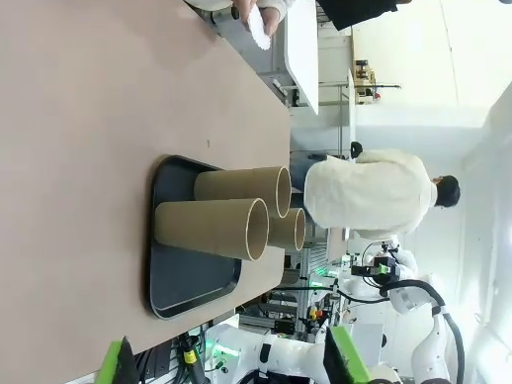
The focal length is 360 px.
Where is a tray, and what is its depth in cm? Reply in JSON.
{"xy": [186, 279], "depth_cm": 62.5}
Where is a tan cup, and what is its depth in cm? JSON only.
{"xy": [229, 228], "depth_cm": 45.8}
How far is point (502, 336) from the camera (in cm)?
281.2
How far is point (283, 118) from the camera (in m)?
1.12
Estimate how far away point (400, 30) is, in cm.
399.6
